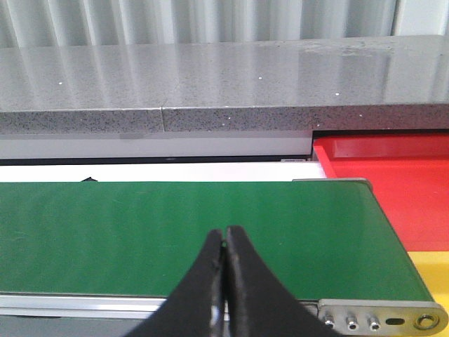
If the end effector travels 17 in straight along where it's pointed, does it stop short of the red tray @ x=393, y=182? Write 1 for yes and 0 for no.

0

Which way to the green belt @ x=176, y=232 from the tool tip, left or right?

Left.

Work out how far left or right the yellow tray @ x=434, y=269 is from the claw. Give it in inches. Roughly is fine.

Right 7 in.

Sideways adjustment for the red tray @ x=393, y=182, in inches? Roughly is fine.

Right 9 in.

